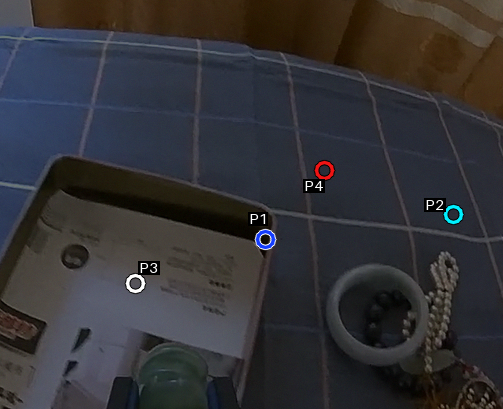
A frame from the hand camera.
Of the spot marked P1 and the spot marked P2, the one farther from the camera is the spot marked P2.
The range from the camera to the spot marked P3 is 280mm.
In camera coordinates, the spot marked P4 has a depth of 379mm.
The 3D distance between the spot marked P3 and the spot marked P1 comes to 89mm.
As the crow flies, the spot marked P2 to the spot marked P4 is 130mm.
